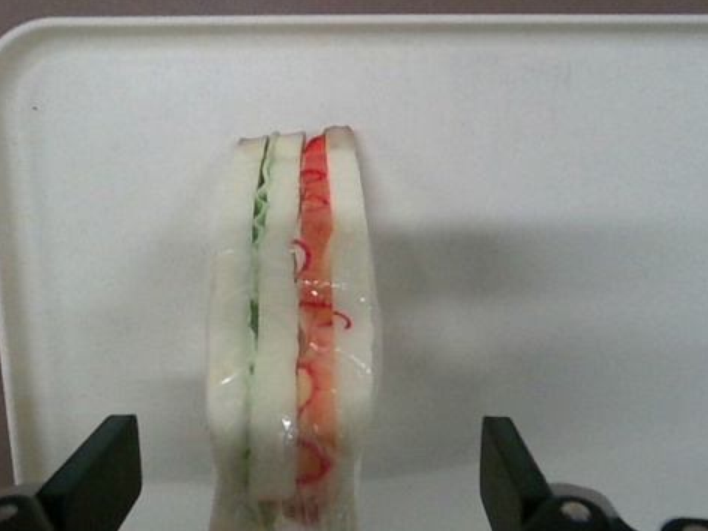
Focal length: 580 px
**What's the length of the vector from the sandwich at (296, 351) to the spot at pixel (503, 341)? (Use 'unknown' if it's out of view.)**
12.1 centimeters

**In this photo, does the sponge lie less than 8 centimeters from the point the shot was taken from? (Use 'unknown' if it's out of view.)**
unknown

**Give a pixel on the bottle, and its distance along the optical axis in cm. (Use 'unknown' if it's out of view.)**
unknown

